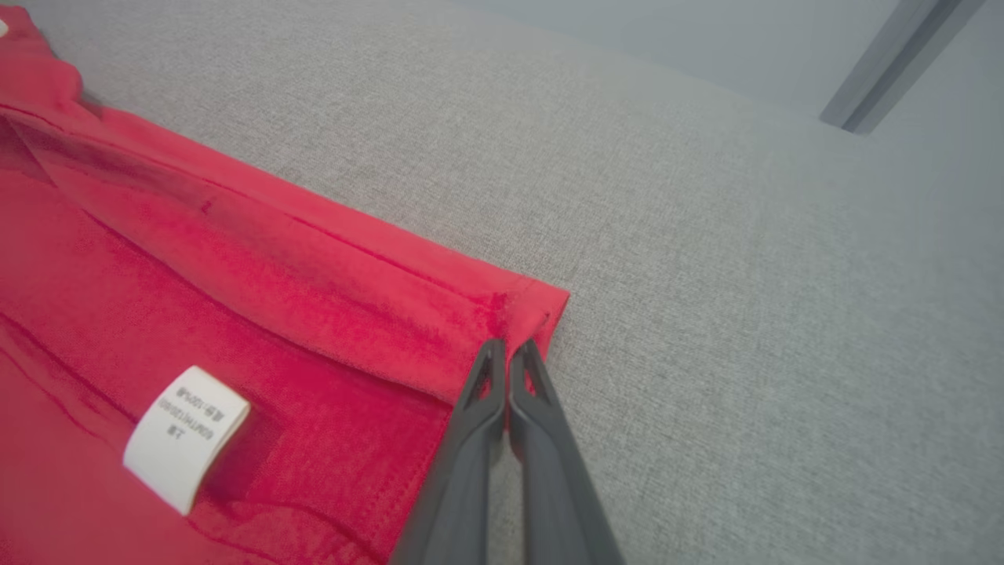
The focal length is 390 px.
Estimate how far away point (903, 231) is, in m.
0.178
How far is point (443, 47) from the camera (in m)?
0.248
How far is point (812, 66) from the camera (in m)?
0.429
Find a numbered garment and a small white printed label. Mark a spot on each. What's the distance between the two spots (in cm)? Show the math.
Numbered garment: pixel (183, 264), depth ≈ 13.8 cm
Small white printed label: pixel (193, 418), depth ≈ 9.8 cm
Offset across the image ≈ 5.8 cm
Depth offset = 13.8 - 9.8 = 4.0 cm
Distance = sqrt(offset across the image^2 + depth offset^2) = sqrt(5.8^2 + 4.0^2) = 7.0 cm
